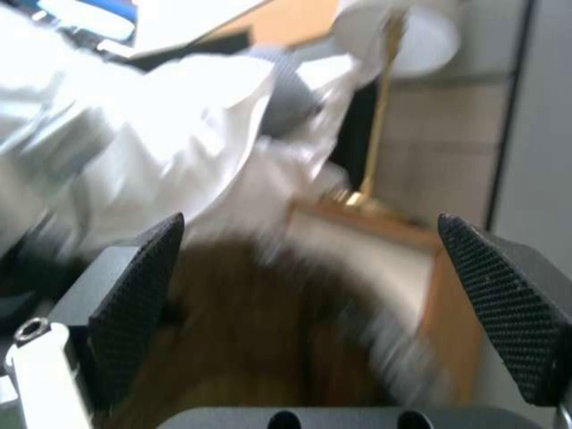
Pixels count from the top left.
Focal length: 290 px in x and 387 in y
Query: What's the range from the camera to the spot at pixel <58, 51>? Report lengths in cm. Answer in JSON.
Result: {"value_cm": 42}
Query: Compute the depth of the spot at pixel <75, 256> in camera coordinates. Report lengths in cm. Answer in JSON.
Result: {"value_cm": 45}
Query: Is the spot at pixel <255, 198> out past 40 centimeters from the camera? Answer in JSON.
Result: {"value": true}
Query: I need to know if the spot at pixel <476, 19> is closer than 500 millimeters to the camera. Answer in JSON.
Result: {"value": false}
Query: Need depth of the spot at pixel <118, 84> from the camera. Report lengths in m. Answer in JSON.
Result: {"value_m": 0.46}
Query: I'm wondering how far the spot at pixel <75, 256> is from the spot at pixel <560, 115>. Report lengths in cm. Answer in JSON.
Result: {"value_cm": 90}
